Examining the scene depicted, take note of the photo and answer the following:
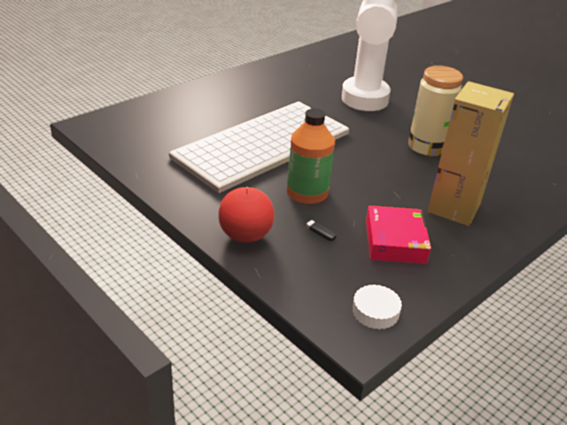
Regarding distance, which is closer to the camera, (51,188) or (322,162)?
(322,162)

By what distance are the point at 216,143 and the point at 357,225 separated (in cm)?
28.9

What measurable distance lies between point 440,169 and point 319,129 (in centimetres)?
18.7

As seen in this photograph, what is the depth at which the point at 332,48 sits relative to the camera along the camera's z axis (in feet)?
4.86

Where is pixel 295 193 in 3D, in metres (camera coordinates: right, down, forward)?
(0.018, -0.029, 0.975)

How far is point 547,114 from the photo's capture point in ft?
4.18

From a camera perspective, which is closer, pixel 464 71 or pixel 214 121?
pixel 214 121

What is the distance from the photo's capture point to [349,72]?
1.38m

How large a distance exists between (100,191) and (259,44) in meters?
1.60

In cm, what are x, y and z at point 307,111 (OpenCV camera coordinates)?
(3.5, -14.7, 92.5)

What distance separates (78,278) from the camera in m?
0.47

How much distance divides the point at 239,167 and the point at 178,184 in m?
0.10

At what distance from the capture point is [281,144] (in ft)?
3.56

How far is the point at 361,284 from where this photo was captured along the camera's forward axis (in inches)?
33.05

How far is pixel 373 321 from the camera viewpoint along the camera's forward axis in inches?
30.41

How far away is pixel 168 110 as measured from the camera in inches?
46.87

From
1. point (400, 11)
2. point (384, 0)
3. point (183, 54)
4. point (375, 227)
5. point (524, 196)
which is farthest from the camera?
point (400, 11)
